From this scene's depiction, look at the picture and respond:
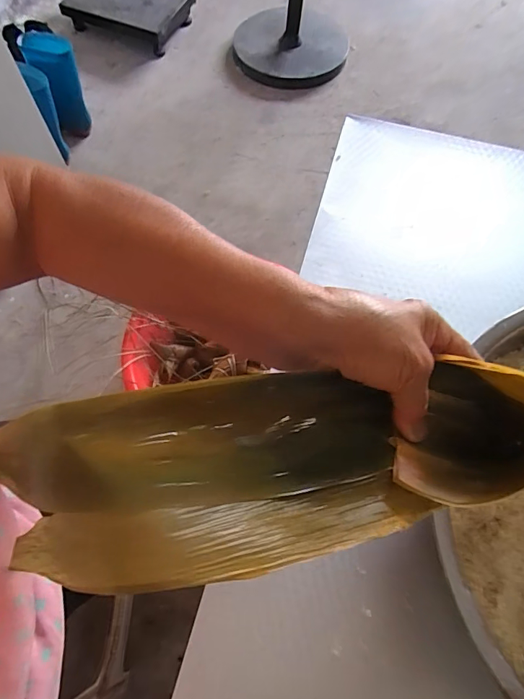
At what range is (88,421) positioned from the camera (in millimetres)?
171

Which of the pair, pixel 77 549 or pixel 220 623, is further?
pixel 220 623

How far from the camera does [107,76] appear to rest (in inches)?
56.63

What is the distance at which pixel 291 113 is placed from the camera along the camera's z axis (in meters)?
1.36

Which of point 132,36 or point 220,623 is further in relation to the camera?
point 132,36

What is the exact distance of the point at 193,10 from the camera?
1499 millimetres

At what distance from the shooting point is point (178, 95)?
53.35 inches

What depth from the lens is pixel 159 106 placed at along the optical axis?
4.397ft

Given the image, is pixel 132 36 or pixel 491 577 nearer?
pixel 491 577

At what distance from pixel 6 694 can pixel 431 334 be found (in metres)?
0.34

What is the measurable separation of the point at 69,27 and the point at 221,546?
1844 mm

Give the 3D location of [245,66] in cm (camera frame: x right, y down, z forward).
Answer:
(-6.1, -92.4, 139.3)

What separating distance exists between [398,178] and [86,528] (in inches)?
22.22

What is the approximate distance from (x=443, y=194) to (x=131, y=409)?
20.53 inches

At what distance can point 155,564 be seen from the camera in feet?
0.55

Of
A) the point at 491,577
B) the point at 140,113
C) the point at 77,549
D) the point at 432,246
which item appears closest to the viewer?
the point at 77,549

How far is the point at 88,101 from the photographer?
4.341ft

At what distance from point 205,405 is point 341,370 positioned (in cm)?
8.3

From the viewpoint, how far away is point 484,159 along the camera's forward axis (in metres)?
0.58

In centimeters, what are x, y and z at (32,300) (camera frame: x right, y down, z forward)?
(-60.0, -12.9, 107.0)

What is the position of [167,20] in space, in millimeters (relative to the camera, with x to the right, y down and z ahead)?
(-313, -1059, 1361)

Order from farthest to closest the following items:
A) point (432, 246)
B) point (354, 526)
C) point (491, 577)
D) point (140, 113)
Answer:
1. point (140, 113)
2. point (432, 246)
3. point (491, 577)
4. point (354, 526)

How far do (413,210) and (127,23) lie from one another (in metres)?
1.39
